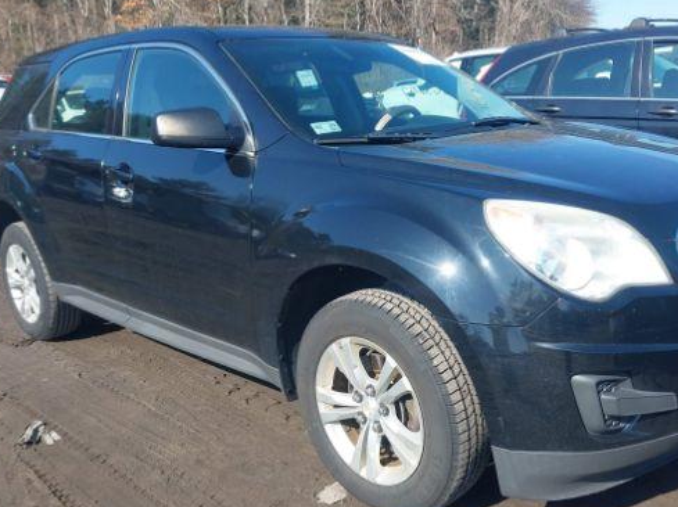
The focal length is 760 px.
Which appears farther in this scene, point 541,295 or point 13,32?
point 13,32

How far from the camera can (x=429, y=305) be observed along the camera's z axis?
2503 mm

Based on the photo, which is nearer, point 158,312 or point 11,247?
point 158,312

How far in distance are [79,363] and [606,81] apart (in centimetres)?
472

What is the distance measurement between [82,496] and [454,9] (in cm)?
2818

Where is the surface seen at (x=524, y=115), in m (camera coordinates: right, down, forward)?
(0.96, -0.72, 3.89)

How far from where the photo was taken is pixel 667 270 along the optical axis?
7.63 feet

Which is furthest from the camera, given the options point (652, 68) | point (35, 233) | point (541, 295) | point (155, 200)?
point (652, 68)

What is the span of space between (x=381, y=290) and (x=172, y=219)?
1222 millimetres

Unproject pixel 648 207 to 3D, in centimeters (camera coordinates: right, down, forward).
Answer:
(101, -15, 243)

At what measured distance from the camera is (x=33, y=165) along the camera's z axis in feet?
15.1

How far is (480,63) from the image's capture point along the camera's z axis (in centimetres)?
1203

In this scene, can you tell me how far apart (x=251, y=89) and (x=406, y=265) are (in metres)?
1.24

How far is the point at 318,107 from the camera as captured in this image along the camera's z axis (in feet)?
11.0

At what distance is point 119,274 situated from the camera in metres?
4.02

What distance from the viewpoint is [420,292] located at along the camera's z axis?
8.23 ft

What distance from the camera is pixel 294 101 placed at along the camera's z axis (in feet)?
10.9

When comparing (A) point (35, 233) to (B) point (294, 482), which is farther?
(A) point (35, 233)

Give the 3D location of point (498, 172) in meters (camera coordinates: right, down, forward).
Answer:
(0.56, -0.28, 2.63)

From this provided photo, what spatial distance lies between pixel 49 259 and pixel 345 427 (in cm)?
256

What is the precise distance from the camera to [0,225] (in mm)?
5340

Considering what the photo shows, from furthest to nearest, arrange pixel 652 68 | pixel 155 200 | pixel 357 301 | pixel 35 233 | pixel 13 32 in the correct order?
pixel 13 32
pixel 652 68
pixel 35 233
pixel 155 200
pixel 357 301

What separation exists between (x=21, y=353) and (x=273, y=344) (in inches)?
98.6
